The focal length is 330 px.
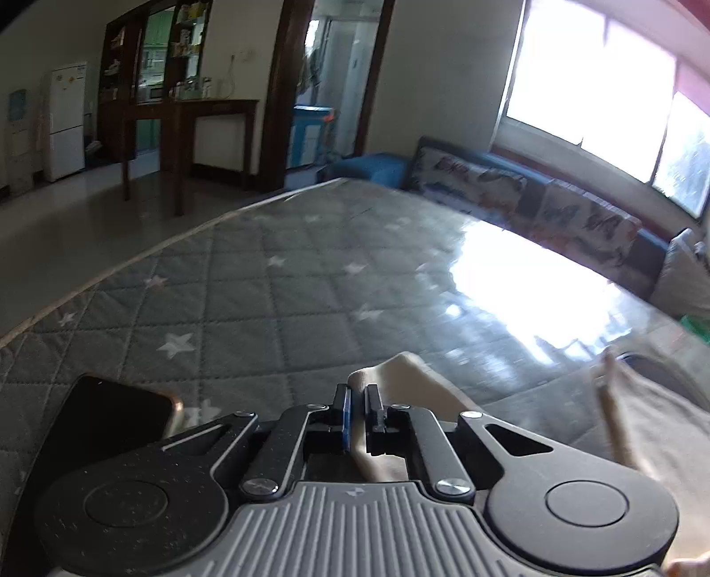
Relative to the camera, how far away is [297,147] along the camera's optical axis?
2983 mm

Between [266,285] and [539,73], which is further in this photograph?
[539,73]

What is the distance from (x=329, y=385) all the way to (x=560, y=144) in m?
2.637

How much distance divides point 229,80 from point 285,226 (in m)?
2.619

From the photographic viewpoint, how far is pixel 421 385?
188 millimetres

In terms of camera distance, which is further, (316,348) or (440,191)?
(440,191)

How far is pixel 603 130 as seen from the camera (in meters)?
1.786

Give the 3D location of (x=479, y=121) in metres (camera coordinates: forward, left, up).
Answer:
(1.641, -0.728, 1.137)

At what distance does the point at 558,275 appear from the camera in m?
0.442

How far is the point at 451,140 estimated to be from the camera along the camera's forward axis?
1.756 m

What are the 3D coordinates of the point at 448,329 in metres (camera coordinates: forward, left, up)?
(0.274, -0.078, -0.015)

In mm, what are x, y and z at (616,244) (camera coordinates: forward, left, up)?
(1389, -1442, 375)

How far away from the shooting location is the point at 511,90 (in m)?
1.966

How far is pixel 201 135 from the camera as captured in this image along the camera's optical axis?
7.657 feet

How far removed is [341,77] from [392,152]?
2.309 metres

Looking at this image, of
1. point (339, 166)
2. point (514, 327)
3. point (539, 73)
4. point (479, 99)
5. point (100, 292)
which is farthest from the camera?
point (539, 73)

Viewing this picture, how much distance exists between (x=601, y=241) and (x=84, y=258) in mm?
2869

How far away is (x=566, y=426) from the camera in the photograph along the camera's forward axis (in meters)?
0.202

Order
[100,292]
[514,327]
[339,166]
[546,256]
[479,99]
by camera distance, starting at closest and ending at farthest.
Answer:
[100,292] → [514,327] → [546,256] → [339,166] → [479,99]

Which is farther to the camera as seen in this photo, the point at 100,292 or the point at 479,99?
the point at 479,99

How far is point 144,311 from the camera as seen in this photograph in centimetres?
21.9

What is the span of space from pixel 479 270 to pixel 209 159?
282.3 centimetres

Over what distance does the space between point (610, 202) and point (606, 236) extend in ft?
2.161
